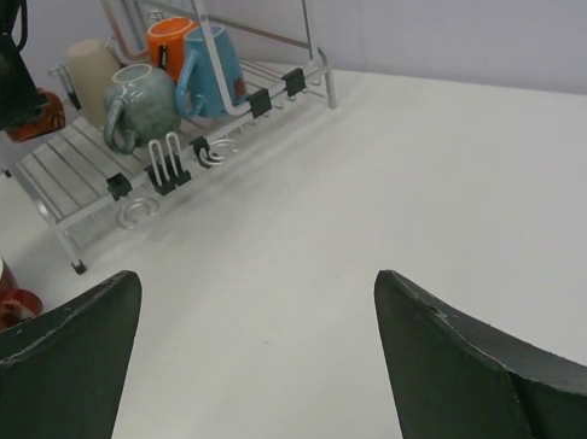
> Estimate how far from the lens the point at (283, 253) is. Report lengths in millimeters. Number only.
504
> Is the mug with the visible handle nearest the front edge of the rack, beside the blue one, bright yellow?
No, it is greyish green.
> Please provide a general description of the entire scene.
A white metal rack holding several mugs of different colours stands on a white surface towards the upper left. Part of a red object is visible at the left edge, and two dark gripper fingers extend into the foreground. Much of the surface in the centre and on the right is empty.
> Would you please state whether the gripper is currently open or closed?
The gripper is open.
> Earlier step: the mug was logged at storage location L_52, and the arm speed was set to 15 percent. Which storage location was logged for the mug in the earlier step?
The mug was logged at storage location L_52.
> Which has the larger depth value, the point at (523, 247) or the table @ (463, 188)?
table @ (463, 188)
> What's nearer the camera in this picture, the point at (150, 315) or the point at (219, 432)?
point at (219, 432)
